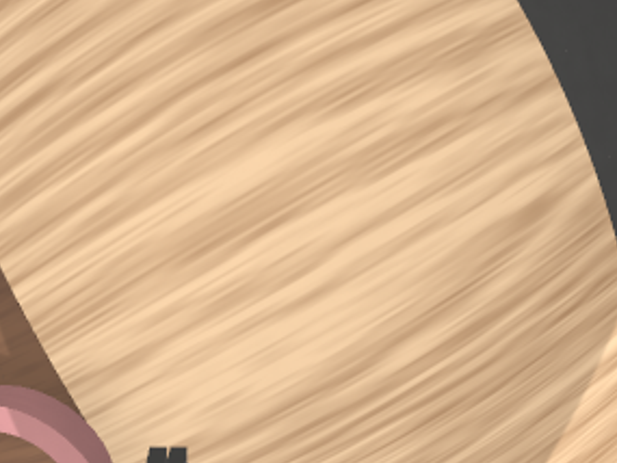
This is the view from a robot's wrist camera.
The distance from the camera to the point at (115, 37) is 7.8 inches.
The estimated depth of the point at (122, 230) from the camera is 8.2 inches.
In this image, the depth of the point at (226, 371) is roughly 8.9 inches.
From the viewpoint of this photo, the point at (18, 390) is 8.1 inches away.
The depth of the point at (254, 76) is 8.3 inches.
